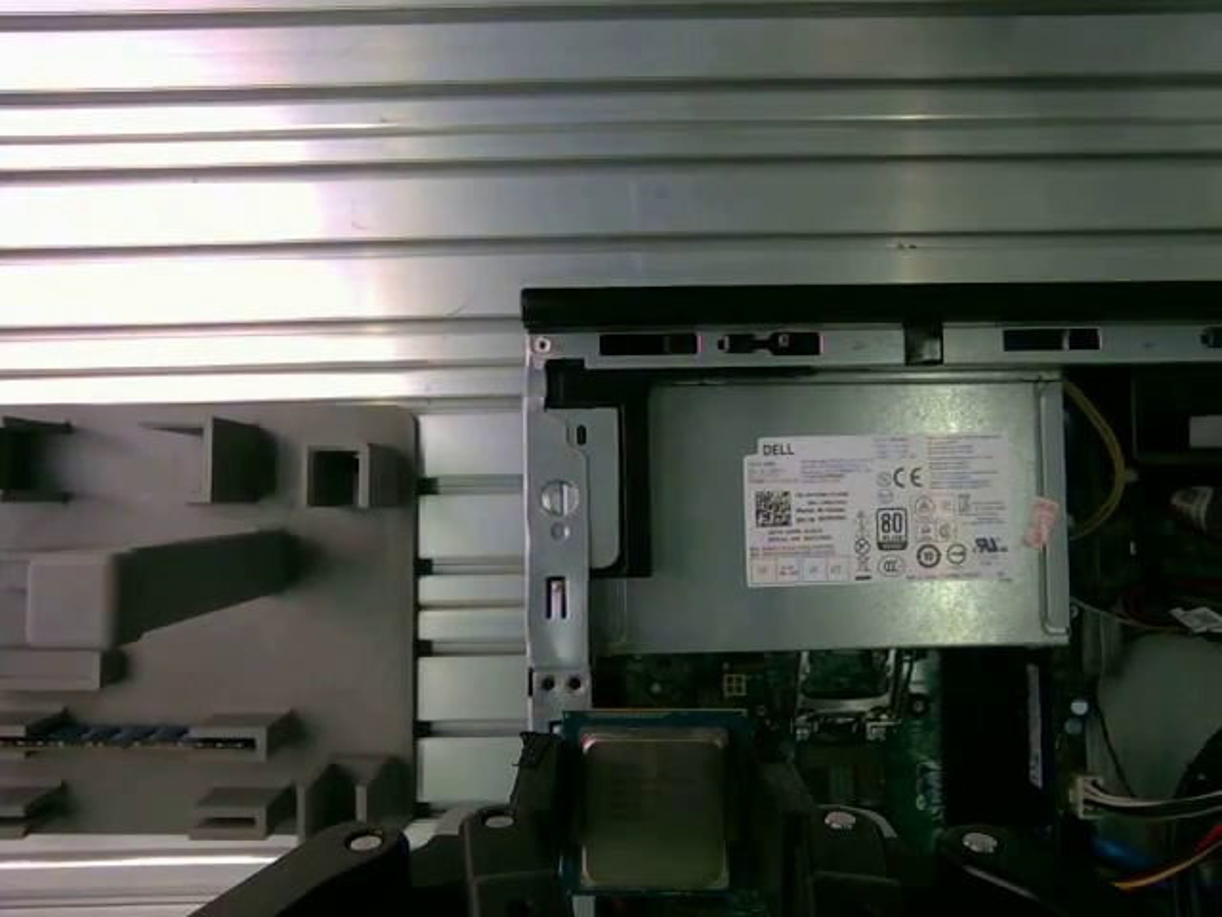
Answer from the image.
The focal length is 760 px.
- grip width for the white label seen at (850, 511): 4.2 cm
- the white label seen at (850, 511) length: 7.7 cm
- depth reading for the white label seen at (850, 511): 21.6 cm
